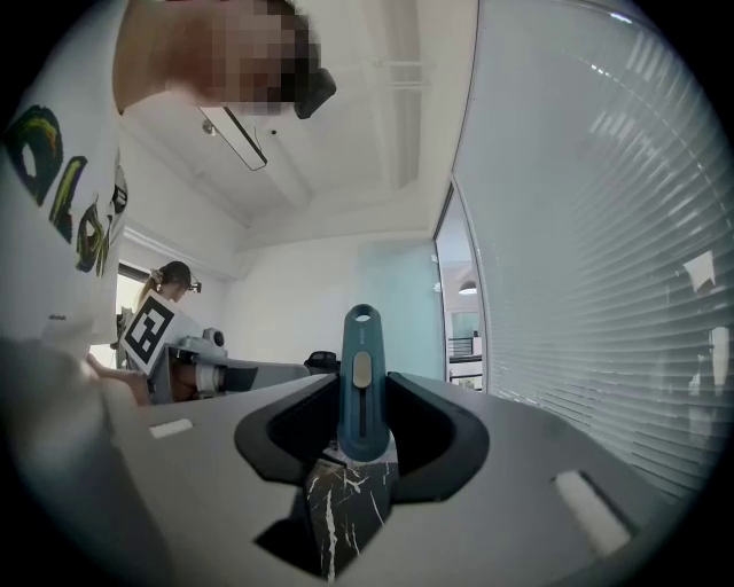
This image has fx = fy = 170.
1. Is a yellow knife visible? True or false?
false
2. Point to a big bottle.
The camera can't see the big bottle from here.
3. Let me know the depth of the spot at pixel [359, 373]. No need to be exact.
around 10 cm
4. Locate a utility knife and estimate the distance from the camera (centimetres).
[361, 377], 10 cm
